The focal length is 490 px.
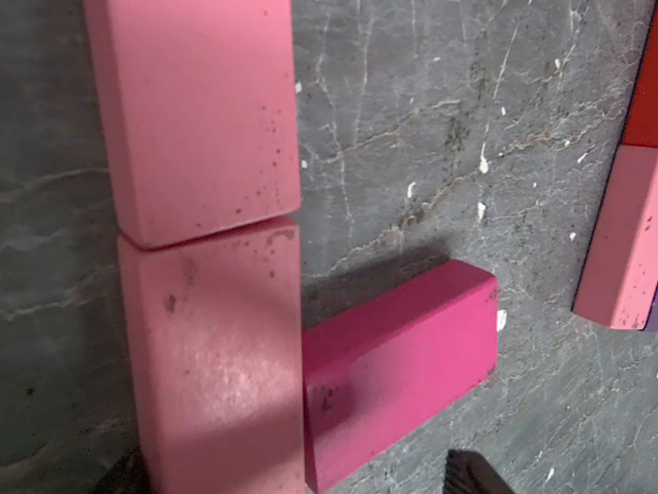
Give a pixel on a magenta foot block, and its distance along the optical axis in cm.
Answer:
(393, 367), 11.2 cm

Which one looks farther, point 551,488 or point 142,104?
point 551,488

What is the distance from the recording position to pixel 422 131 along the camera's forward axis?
121mm

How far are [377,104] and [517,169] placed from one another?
59 mm

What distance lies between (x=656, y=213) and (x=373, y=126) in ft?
0.407

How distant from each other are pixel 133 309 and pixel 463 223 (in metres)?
0.093

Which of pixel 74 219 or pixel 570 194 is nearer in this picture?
pixel 74 219

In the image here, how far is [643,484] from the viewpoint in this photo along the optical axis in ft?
0.957

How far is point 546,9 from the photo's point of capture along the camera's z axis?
0.139m

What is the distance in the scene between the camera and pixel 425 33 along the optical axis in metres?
0.114

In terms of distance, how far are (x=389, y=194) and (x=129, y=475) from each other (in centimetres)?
7.8

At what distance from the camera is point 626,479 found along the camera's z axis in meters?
0.273

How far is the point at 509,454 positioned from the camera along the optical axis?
18.7cm

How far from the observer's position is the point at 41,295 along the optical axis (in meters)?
0.078

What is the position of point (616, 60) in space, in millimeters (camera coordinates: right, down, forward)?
(96, -60, 168)

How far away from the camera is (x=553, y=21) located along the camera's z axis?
142mm

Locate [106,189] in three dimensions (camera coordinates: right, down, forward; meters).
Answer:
(-0.038, -0.009, 0.080)
